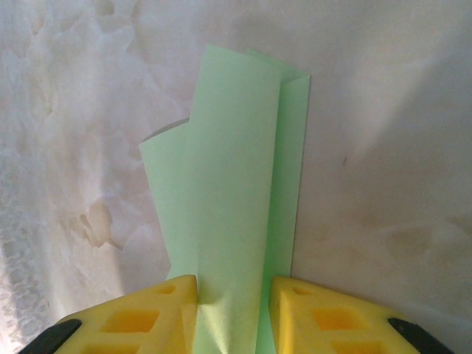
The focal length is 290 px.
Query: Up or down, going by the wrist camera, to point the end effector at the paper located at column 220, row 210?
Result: up
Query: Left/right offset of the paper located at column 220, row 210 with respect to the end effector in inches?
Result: left 0.2
